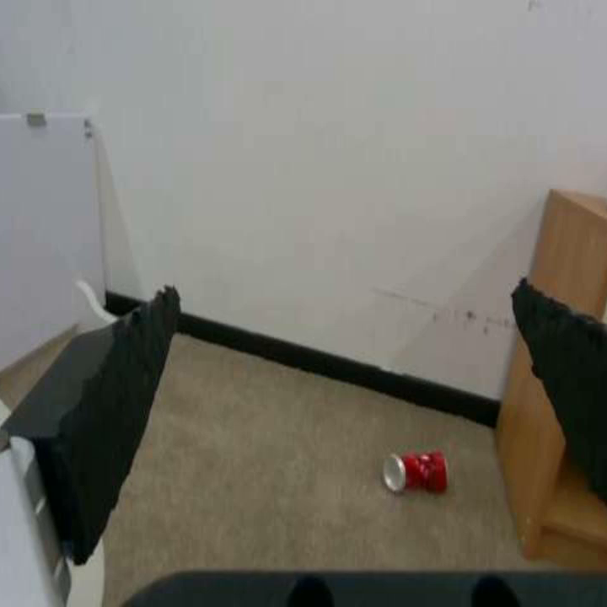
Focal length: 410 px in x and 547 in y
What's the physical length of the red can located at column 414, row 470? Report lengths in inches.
approx. 4.7 inches
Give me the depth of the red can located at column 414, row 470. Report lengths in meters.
approx. 0.780 meters
